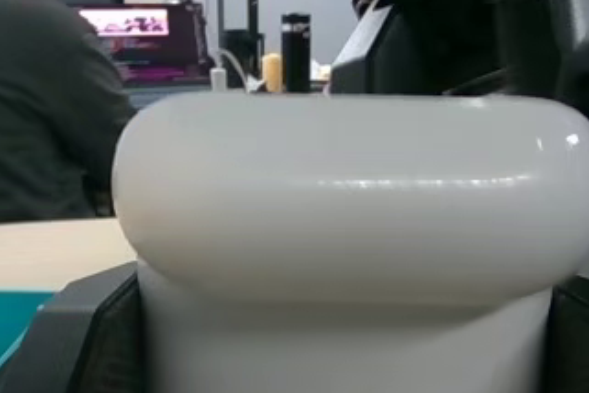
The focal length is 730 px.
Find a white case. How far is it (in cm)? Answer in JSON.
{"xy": [360, 283], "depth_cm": 7.7}
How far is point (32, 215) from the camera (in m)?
0.94
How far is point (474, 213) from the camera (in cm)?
7.3
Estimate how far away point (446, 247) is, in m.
0.07
